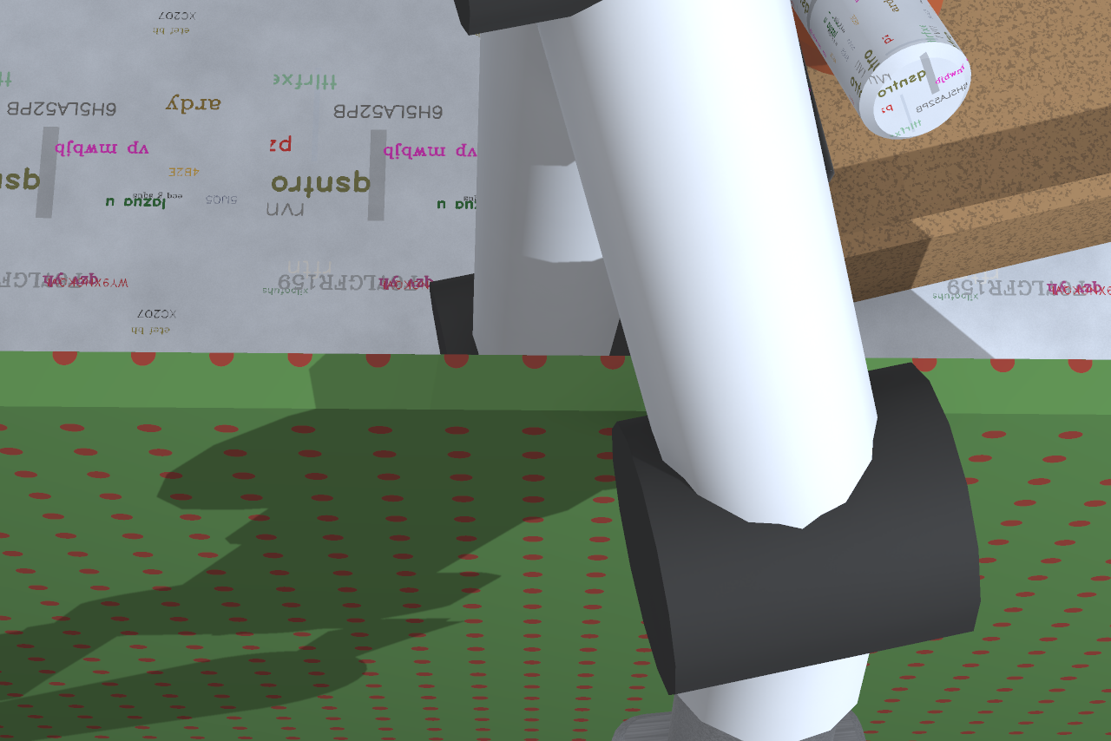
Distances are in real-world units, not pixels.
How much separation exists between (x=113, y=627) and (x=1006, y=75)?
2.158ft

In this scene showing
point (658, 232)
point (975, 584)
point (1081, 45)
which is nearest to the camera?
point (658, 232)

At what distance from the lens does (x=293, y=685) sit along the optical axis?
3.910ft

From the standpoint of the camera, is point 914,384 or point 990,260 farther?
point 990,260

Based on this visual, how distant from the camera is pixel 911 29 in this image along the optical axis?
4.224 feet

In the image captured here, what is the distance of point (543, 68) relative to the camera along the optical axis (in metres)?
0.700

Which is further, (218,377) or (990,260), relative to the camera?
(990,260)

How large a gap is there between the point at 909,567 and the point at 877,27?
0.637 m

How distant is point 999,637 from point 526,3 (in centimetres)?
58.3

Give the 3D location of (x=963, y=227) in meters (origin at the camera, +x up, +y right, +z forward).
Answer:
(0.080, 0.227, 1.310)

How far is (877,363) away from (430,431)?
15.6 centimetres

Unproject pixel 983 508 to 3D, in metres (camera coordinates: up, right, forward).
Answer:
(-0.053, 0.164, 0.901)

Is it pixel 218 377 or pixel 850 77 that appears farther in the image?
pixel 850 77

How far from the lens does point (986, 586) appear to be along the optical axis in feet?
3.306

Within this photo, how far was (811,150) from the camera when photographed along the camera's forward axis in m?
0.656

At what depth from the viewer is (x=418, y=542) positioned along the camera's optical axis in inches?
37.35

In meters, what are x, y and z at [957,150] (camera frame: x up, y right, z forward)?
(0.132, 0.241, 1.406)

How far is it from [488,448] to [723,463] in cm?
15.7

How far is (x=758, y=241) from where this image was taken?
0.651 metres

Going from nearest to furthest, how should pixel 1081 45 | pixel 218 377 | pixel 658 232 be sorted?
pixel 658 232
pixel 218 377
pixel 1081 45

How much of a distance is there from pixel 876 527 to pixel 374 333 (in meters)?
0.687

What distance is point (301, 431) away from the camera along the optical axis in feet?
2.688

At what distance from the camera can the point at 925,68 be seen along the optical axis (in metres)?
1.284
